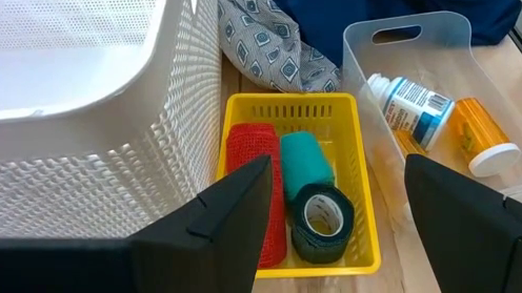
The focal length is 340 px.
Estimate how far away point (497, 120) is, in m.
0.384
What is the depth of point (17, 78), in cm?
35.2
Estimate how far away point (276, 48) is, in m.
0.323
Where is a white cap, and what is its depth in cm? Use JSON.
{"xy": [495, 161], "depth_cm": 31.5}
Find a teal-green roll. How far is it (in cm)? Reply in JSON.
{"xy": [305, 162], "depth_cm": 28.2}
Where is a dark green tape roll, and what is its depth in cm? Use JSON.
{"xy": [320, 221], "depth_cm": 25.7}
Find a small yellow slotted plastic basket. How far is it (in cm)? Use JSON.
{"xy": [362, 190], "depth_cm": 25.8}
